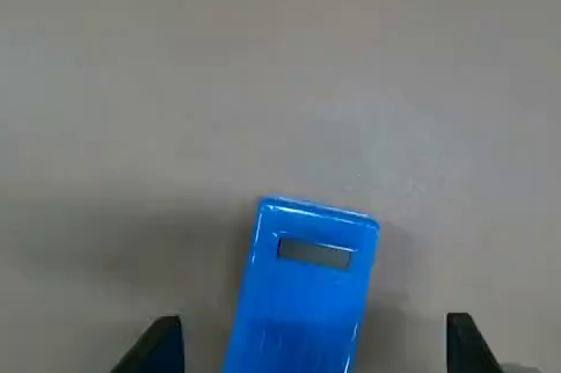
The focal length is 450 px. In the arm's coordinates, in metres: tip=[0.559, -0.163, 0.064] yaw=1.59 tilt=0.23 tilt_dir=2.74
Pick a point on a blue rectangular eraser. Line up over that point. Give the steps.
Blue rectangular eraser: at (301, 315)
Going straight down, the gripper lands at: (316, 300)
Gap right in the image ≈ -0.006 m
Gap up in the image ≈ -0.006 m
Image right, in the arm's axes = (cos(yaw), sin(yaw)) = (cos(1.59), sin(1.59)) = (-0.019, 1.000)
Image up, in the arm's axes = (-sin(yaw), cos(yaw)) = (-1.000, -0.019)
Move = gap right · image right + gap up · image up = -0.006 · (-0.019, 1.000) + (-0.006) · (-1.000, -0.019) = (0.006, -0.006) m
Target = tip + move = (0.559, -0.163) + (0.006, -0.006) = (0.565, -0.169) m
Distance to move = √(0.006² + (-0.006)²) = 0.008 m
Lined up already (within 0.02 m)? 0.008 < 0.02, so yes
